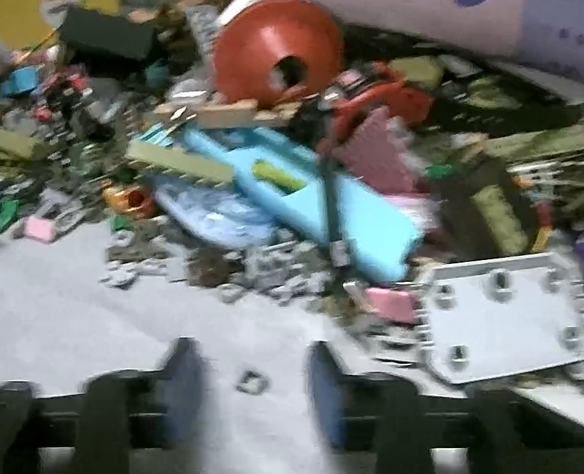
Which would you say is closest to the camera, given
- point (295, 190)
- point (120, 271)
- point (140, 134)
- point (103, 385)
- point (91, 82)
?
point (103, 385)

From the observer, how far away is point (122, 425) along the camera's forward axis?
7.4 cm

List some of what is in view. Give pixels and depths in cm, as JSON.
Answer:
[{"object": "grey square plate", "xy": [504, 318], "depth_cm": 18.0}]

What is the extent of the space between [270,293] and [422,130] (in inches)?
4.75

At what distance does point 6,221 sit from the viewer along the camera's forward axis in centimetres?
22.3

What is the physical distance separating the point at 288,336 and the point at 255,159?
10.8 centimetres

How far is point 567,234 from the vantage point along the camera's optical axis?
0.23m

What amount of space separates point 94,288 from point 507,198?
189mm

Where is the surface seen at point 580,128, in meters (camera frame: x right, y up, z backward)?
(0.169, 0.062, -0.260)

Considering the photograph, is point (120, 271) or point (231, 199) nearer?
point (120, 271)

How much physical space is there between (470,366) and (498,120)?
0.14 m

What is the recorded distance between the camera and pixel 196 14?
0.975ft

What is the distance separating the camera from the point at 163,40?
30.3 cm

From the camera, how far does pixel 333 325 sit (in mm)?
192

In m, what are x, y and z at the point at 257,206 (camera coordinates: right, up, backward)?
(-0.016, 0.014, -0.233)

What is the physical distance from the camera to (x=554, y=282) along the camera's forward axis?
0.18m

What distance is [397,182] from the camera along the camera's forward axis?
0.22 m
